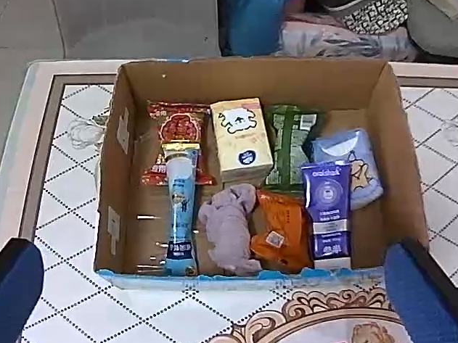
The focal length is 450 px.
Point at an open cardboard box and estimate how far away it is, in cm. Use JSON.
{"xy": [401, 130], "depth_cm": 47.7}
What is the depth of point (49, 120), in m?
0.622
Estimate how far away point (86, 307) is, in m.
0.482
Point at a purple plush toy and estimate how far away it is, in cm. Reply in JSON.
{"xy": [234, 228], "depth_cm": 48.8}
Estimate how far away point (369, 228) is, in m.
0.514
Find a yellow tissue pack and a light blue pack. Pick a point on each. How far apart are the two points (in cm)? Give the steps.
Yellow tissue pack: pixel (242, 138), depth ≈ 54.0 cm
Light blue pack: pixel (353, 156), depth ≈ 52.9 cm
Gap across the image ≈ 14.1 cm
Depth gap = 54.0 - 52.9 = 1.1 cm
Straight-line distance = √(gap across the image² + depth gap²) = √(14.1² + 1.1²) = 14.1 cm
